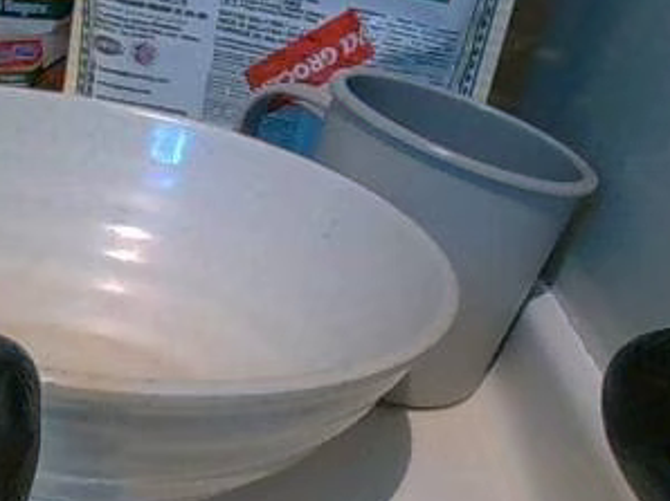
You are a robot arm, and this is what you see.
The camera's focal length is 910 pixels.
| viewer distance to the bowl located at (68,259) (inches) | 10.1 |
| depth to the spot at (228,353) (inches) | 9.9 |
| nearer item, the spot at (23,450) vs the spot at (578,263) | spot at (23,450) |
